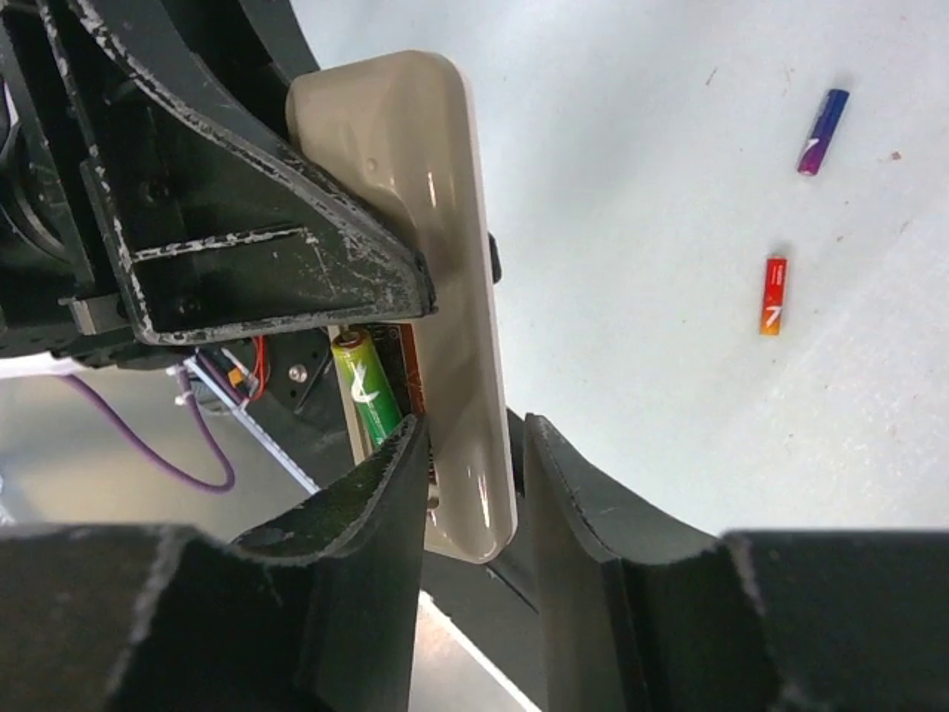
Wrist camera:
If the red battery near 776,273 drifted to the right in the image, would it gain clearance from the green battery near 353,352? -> Yes
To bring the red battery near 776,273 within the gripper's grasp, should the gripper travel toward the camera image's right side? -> Yes
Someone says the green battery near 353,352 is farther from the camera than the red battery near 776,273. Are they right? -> No
